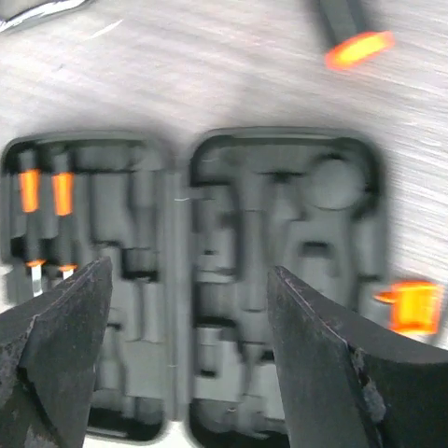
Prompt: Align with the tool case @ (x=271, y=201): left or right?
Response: Right

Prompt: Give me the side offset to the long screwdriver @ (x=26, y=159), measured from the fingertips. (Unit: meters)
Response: 0.133 meters to the left

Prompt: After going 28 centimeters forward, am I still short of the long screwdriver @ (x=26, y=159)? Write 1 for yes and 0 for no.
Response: 0

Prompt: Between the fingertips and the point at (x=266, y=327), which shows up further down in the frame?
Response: The point at (x=266, y=327)

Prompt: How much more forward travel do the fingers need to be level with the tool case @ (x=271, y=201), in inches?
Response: Around 4.7 inches

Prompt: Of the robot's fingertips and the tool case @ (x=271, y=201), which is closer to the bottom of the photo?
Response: The robot's fingertips

